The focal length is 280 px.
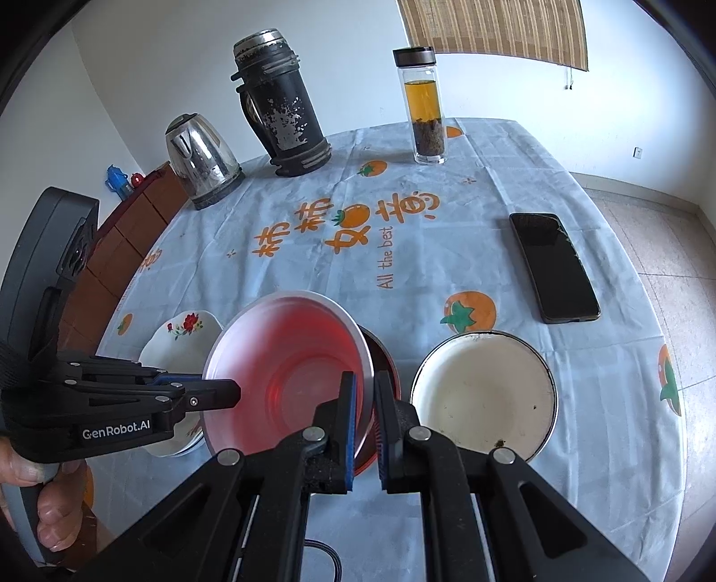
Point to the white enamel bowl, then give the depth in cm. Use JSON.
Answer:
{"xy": [485, 395], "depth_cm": 20.4}

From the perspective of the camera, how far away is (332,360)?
0.171 metres

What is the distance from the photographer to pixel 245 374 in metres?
0.174

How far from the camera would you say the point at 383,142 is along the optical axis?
1.739 feet

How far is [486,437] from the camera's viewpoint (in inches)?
7.30

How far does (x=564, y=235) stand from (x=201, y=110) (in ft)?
7.669

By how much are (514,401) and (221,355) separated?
223 millimetres

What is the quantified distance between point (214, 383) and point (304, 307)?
0.074 m

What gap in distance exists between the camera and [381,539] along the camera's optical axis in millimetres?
158

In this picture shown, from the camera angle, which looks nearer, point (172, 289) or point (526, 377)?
point (526, 377)

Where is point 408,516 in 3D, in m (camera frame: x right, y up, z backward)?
(0.037, -0.160, -0.165)

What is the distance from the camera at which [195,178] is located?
0.533 m

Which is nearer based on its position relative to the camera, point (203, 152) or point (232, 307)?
point (232, 307)

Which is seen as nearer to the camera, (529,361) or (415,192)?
(529,361)

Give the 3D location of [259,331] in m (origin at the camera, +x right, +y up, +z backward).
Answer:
(-0.067, -0.016, -0.174)

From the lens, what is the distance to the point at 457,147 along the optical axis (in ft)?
1.487

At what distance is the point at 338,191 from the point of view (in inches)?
17.14

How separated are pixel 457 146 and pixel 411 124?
0.122m
